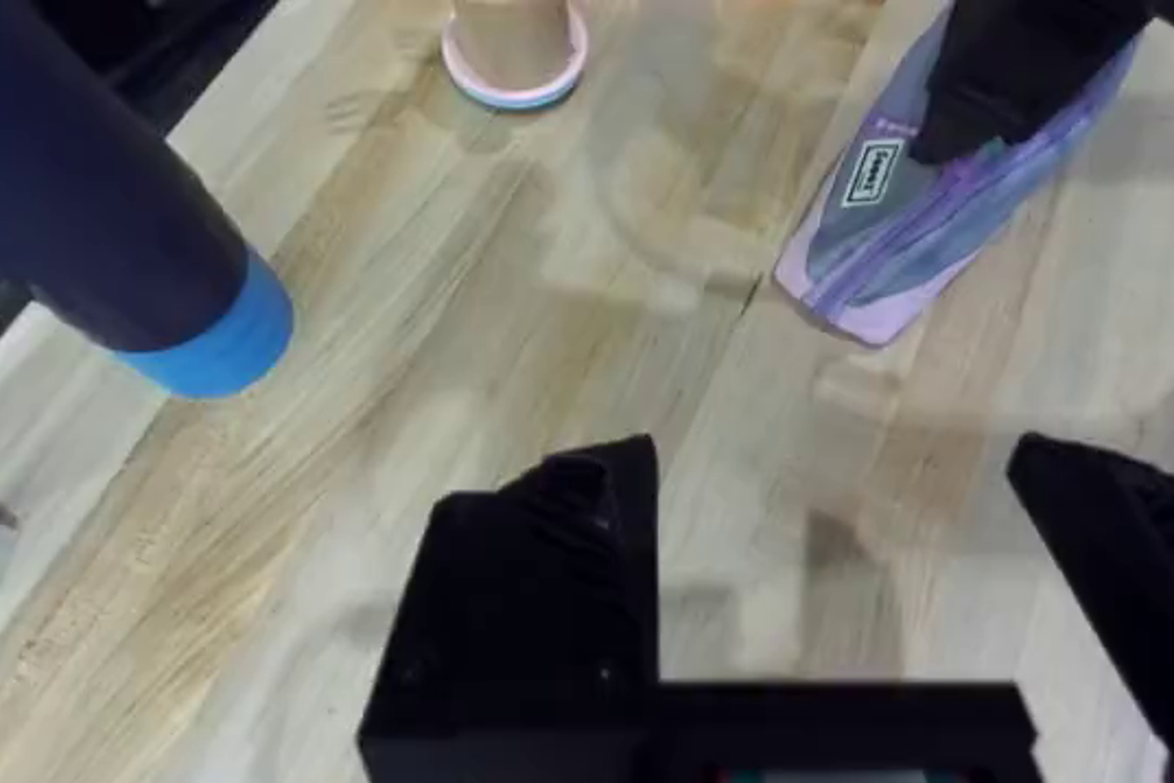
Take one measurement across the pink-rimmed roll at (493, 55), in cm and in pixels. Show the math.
True span ≈ 7.8 cm
Opposite edges: (442, 55), (587, 55)
Span in the image = 587 - 442 = 145 px
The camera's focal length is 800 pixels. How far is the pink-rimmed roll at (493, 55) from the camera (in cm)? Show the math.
Distance from the camera = focal length × true span / span in the image = 800 × 7.8 / 145 = 43.0 cm
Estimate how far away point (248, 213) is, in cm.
41.1
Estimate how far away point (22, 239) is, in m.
0.27
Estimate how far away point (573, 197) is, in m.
0.43
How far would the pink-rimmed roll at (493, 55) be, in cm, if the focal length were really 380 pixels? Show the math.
Distance from the camera = focal length × true span / span in the image = 380 × 7.8 / 145 = 20.4 cm
